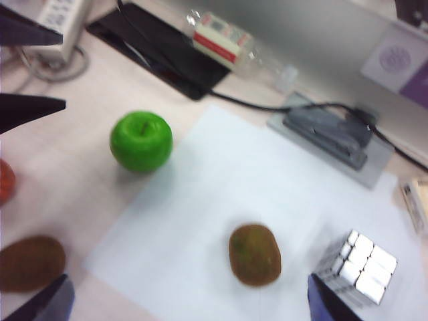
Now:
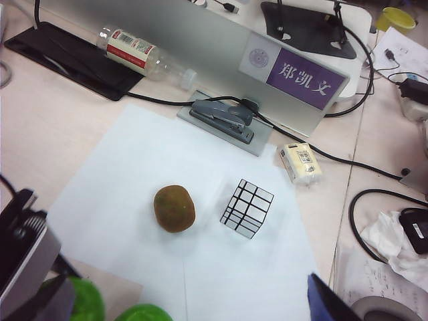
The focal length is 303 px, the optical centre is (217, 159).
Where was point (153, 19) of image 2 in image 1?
[252, 0]
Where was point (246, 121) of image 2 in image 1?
[362, 143]
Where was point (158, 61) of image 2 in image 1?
[251, 55]
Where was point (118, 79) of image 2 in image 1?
[201, 75]
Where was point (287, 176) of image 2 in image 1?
[409, 222]
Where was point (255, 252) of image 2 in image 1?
out of view
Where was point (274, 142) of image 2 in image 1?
[394, 171]
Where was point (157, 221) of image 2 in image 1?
[231, 268]
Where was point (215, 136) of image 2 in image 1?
[313, 156]
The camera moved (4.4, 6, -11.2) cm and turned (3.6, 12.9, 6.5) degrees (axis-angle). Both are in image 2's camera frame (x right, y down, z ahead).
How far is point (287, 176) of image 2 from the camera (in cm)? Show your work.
Same point in image 1: (409, 222)
Lens distortion: small
Corrected for the turn = (409, 222) rotated by (-3.6, -12.9, -6.5) degrees = (332, 218)
Shift in x = 332 − 287 = 45 px
Pixels from centre = 332 − 217 = 115 px
Depth = (focal length × move right − pixels from centre × move ahead) / shift = (303 × 4.4 − 115 × (-11.2)) / 45 = (1333.2 − (-1288)) / 45 = 2621.2 / 45 = 58.2 cm
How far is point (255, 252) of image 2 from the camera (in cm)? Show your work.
Same point in image 1: out of view, so can't triangulate
Depth by eye ≈ 47.9 cm
